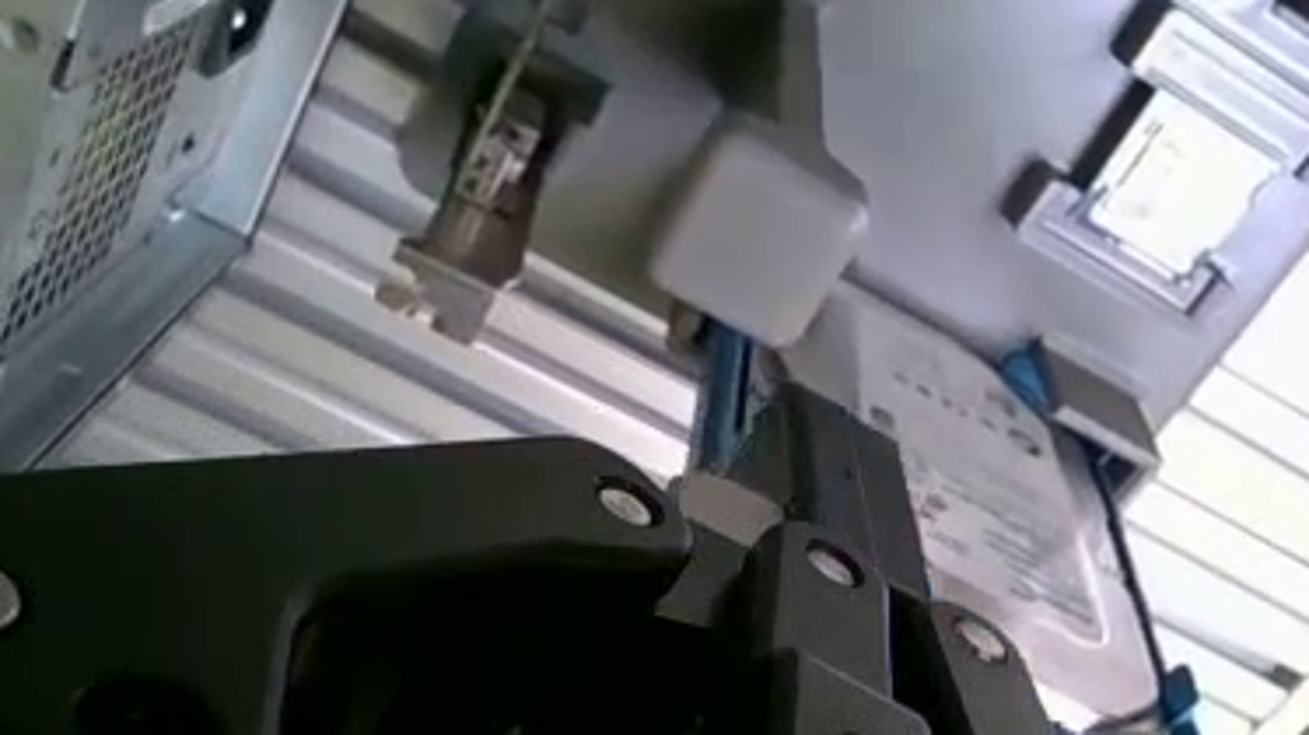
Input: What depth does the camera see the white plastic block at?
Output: Approximately 217 mm
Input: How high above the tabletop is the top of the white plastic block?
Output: Approximately 145 mm
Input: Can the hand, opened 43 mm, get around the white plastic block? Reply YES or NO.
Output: YES
